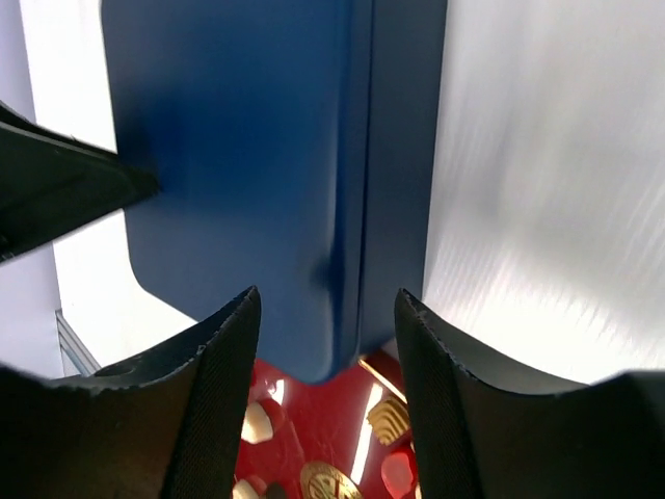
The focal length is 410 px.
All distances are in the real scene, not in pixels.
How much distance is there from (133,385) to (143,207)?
20.3 centimetres

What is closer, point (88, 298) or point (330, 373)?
point (330, 373)

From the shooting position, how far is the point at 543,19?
145mm

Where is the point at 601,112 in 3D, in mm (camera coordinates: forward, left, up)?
(140, -93, 47)

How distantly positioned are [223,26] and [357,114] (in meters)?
0.07

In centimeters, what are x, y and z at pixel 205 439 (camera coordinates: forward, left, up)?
(8.7, 2.8, -4.1)

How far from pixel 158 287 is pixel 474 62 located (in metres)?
0.21

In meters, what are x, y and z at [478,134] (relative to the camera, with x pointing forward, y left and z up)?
(0.169, -0.060, 0.048)

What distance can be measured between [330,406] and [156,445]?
214mm

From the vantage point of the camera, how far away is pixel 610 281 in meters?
0.15

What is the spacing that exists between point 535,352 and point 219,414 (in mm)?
136

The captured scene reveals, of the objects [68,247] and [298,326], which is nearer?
[298,326]

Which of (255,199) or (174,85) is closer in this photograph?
(255,199)

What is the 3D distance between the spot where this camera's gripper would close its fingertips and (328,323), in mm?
16

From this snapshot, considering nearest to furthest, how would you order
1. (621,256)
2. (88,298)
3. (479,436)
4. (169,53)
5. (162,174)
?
(479,436) < (621,256) < (169,53) < (162,174) < (88,298)

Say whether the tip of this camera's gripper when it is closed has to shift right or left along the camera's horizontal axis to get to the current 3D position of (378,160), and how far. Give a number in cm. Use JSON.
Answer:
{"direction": "right", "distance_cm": 2.0}

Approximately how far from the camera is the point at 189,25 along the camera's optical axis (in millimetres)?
178

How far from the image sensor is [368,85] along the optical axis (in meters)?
0.14

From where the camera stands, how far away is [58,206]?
7.82 inches

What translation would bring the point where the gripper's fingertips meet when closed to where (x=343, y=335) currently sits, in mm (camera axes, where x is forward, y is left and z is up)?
(13, -7, -16)

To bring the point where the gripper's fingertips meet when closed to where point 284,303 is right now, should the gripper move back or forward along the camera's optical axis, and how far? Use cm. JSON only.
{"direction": "forward", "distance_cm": 2.5}

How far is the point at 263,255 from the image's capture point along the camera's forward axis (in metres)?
0.18

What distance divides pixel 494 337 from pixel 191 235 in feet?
0.51

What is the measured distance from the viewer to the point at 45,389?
0.04m

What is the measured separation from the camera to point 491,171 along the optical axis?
0.552 feet

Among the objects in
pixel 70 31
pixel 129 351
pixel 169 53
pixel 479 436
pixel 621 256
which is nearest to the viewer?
pixel 479 436

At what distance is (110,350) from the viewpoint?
1.791 ft
